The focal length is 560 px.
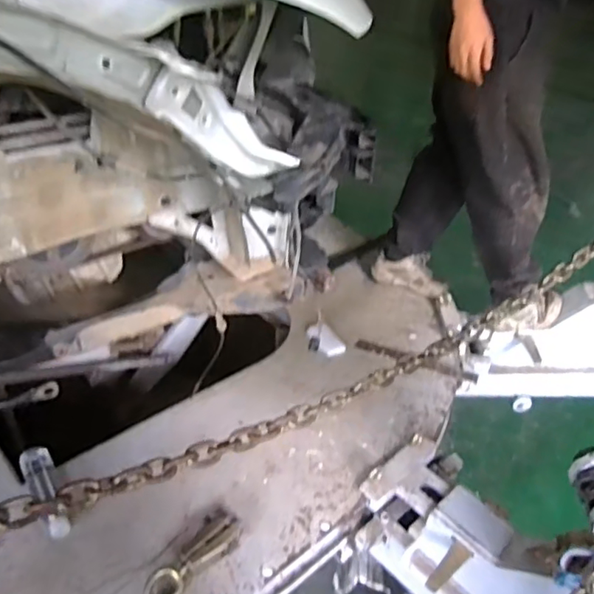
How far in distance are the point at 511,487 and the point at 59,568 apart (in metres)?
1.522

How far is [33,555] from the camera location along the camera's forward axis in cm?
111.2

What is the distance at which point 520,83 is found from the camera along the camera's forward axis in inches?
48.75

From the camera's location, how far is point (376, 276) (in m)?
1.834

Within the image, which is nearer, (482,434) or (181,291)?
(181,291)

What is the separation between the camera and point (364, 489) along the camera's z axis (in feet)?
3.921

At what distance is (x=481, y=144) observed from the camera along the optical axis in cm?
131.2

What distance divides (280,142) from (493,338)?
973mm

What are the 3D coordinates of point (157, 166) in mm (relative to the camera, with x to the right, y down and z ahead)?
(-214, -204, 957)

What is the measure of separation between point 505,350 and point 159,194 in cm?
112.5

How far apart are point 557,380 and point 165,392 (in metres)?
1.284

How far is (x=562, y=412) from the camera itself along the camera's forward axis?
195.8 cm

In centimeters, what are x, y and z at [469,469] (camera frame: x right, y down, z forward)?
(65.0, 65.0, 197.9)

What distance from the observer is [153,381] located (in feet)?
6.324

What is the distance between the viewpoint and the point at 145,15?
60.9 cm

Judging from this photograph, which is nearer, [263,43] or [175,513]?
[263,43]

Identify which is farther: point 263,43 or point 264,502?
point 264,502

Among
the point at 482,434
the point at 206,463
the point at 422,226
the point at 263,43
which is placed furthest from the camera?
the point at 482,434

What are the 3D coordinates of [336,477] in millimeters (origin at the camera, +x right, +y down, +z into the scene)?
(93, 408, 1232)

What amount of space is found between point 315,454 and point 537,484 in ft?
3.746

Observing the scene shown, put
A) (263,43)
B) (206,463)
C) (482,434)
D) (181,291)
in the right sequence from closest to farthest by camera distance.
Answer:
(206,463), (263,43), (181,291), (482,434)

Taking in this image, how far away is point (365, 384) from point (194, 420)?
527 mm

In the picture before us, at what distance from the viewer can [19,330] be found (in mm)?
1169
